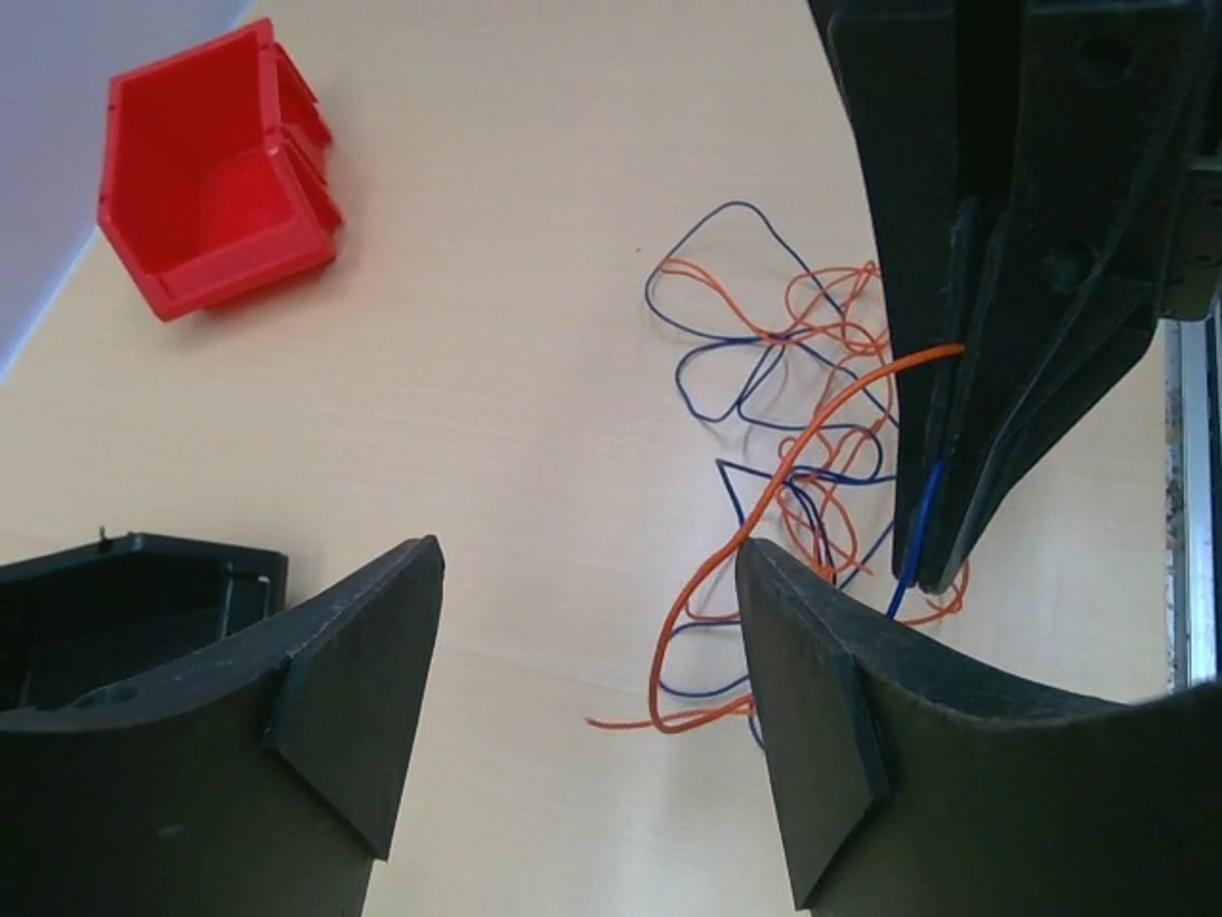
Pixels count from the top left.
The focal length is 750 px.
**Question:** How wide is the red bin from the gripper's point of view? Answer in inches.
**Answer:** 6.5

